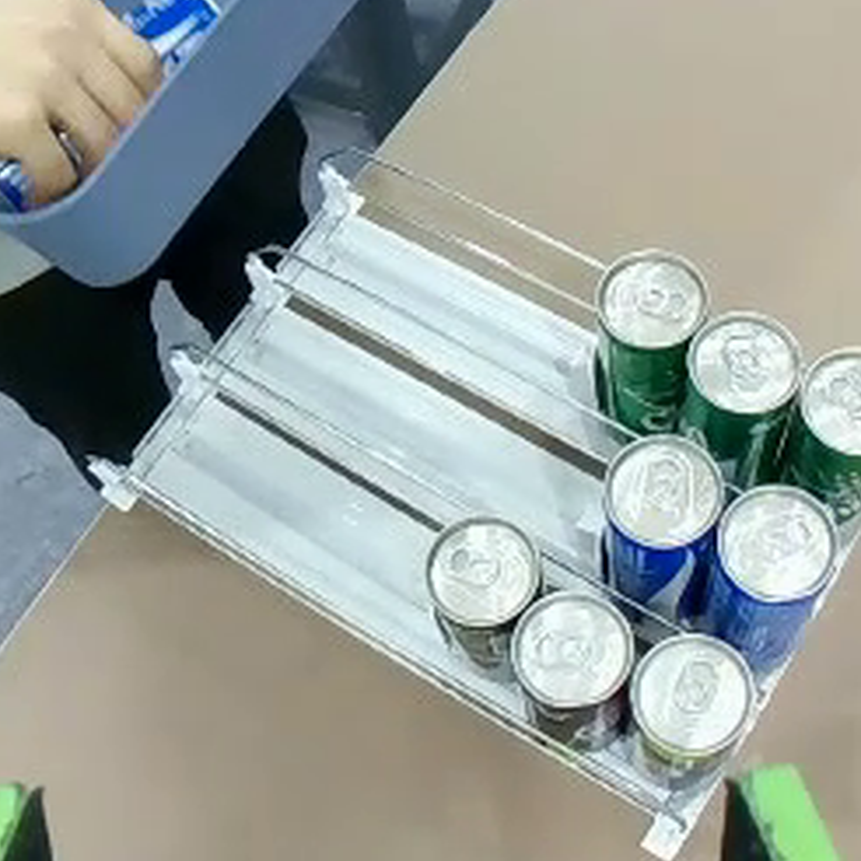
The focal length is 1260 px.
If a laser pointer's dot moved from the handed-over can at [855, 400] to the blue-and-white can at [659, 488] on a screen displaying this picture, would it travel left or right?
Left.

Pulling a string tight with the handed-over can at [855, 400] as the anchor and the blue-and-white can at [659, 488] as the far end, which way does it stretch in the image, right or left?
Left.

